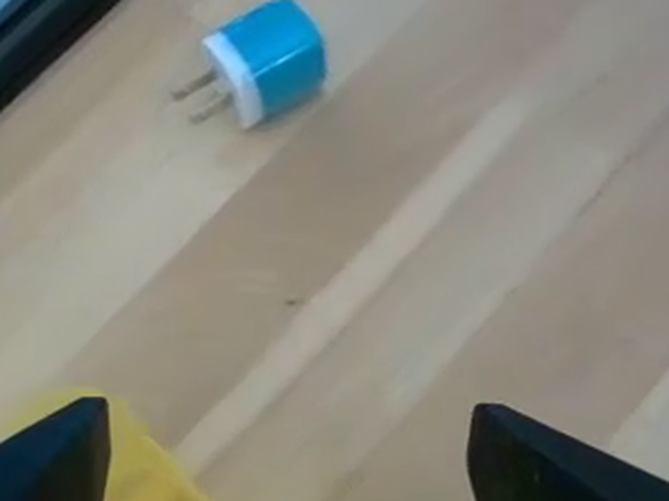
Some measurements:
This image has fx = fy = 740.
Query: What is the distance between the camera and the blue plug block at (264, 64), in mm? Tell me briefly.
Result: Estimated at 247 millimeters.
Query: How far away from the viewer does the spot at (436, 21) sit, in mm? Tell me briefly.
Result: About 288 millimeters from the camera.
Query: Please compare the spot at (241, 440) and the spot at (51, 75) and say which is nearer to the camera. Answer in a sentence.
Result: The nearer one is the spot at (241, 440).
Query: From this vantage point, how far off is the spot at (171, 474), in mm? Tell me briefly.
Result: Roughly 219 millimeters from the viewpoint.
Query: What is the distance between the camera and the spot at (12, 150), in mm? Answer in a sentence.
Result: The spot at (12, 150) sits about 270 millimeters away.
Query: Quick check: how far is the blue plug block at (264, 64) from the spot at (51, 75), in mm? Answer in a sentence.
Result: It comes to 97 millimeters.
